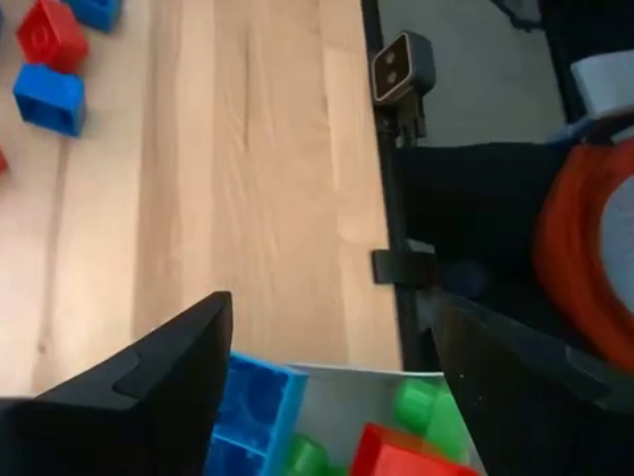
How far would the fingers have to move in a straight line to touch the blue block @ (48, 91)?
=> about 208 mm
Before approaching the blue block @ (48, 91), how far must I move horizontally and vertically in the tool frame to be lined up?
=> 141 mm left and 54 mm up
